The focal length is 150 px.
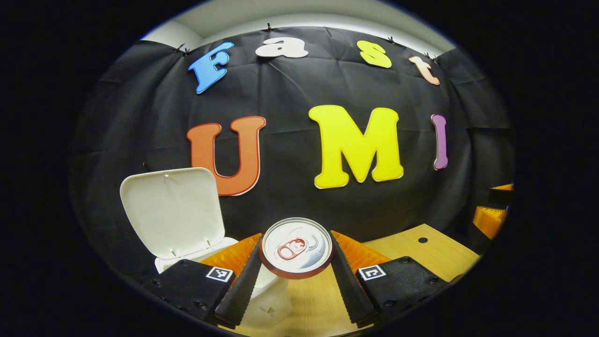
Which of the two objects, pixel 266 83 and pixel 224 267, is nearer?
pixel 224 267

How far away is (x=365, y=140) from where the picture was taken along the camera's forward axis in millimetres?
450

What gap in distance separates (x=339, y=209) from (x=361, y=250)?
404mm

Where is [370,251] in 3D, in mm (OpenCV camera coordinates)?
(54, 68, 91)

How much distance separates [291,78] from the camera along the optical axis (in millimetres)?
437

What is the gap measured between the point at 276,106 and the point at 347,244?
481 mm

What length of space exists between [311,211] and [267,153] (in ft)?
0.851

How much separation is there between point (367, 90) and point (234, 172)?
0.586 m

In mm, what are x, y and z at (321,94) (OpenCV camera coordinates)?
(75, -302, 441)

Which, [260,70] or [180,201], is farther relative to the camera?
[260,70]

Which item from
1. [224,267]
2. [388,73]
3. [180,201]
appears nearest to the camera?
[224,267]

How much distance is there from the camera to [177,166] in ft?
1.453

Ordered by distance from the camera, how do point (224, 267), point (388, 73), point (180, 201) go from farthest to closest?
point (388, 73), point (180, 201), point (224, 267)

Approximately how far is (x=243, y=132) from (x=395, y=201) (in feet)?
2.028

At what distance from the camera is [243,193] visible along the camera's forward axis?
1.554 ft

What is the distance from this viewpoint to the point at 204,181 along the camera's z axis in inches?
9.10

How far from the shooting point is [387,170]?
1.516 ft

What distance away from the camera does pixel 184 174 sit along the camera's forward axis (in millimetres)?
194

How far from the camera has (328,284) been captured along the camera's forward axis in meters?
0.360

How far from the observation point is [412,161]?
45.9 cm

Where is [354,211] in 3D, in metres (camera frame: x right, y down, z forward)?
(0.194, 0.152, 0.484)

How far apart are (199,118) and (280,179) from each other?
41.7 centimetres

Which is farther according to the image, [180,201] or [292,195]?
[292,195]
